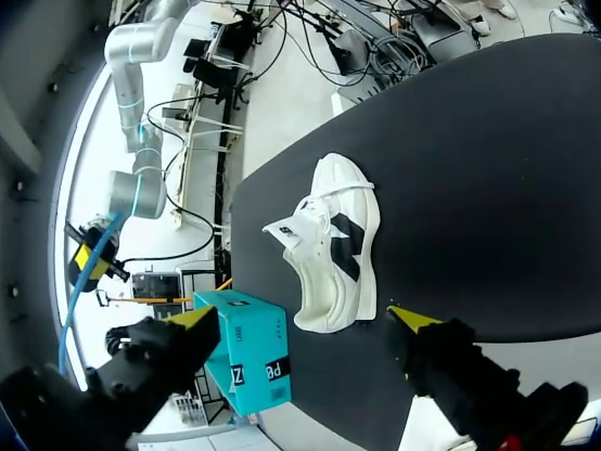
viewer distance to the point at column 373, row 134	1 foot
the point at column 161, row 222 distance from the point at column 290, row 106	7 feet
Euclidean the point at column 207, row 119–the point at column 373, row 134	10 feet
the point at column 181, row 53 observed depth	10 feet
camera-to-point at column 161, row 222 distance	9 feet
